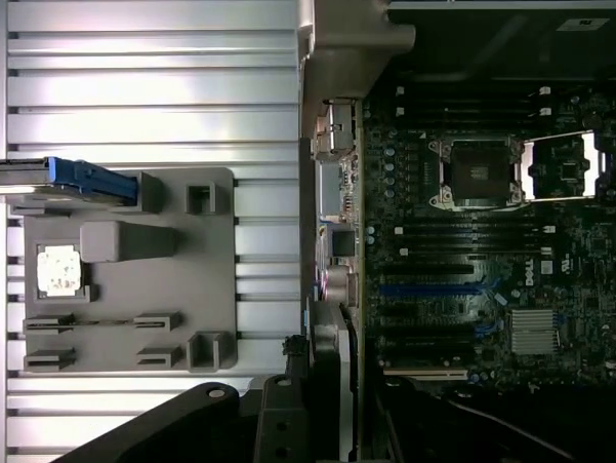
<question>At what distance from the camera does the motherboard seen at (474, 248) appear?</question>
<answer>That's 401 mm.</answer>
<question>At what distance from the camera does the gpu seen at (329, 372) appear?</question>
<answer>That's 120 mm.</answer>
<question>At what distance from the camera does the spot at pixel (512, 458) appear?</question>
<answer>That's 86 mm.</answer>
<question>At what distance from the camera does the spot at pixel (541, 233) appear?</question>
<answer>That's 401 mm.</answer>
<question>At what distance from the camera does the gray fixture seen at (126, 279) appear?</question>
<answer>That's 417 mm.</answer>
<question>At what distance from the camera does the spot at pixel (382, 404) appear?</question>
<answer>That's 100 mm.</answer>
